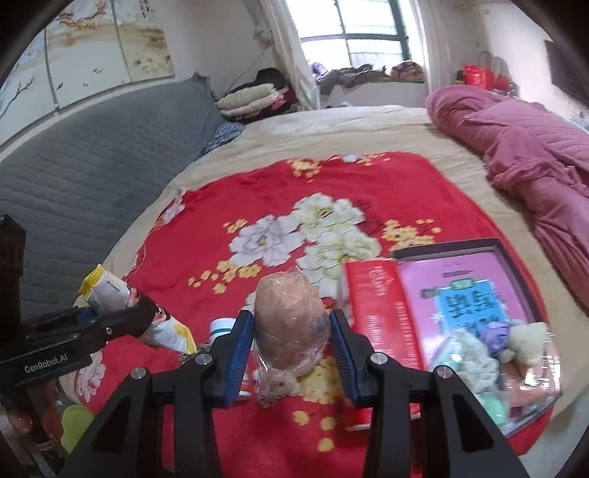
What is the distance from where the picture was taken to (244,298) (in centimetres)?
35.8

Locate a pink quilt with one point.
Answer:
(533, 147)

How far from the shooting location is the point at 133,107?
0.74m

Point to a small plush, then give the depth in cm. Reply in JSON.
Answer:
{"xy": [283, 386], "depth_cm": 22.7}

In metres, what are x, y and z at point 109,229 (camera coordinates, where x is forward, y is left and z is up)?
(0.628, 0.671, 0.101)

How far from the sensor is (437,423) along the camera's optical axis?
43mm

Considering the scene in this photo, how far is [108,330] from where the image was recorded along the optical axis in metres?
0.11

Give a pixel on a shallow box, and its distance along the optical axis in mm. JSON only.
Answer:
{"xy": [449, 277], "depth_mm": 291}

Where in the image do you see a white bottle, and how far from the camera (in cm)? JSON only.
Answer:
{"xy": [222, 327], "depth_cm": 28.1}

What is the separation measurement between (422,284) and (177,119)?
1.45 metres

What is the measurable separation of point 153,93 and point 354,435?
5.315 feet

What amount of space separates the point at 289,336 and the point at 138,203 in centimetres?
96.6

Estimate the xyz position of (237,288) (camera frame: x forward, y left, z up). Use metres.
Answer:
(0.377, 0.093, -0.054)

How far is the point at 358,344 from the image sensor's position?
0.274 ft

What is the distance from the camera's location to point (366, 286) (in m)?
0.23

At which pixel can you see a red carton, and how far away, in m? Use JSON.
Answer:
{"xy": [383, 320], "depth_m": 0.197}

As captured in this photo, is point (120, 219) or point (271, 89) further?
point (271, 89)

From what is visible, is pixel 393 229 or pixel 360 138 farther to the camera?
pixel 360 138

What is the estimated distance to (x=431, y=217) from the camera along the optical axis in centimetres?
39.7

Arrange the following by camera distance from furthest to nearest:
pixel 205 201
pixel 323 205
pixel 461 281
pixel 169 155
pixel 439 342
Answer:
pixel 169 155 > pixel 205 201 > pixel 323 205 > pixel 461 281 > pixel 439 342

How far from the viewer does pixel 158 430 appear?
0.05 metres

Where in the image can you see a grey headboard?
[92, 154]

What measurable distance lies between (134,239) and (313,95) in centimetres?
221.7
